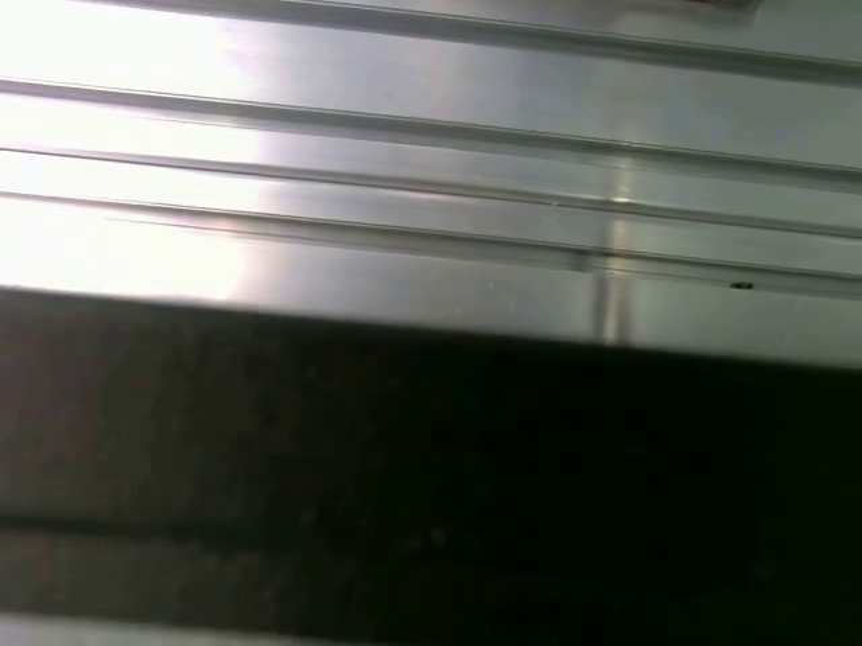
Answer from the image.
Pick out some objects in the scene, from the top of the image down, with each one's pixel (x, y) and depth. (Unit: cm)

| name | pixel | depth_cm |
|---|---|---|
| silver metal panel | [85, 45] | 19.1 |
| silver metal panel | [41, 175] | 19.4 |

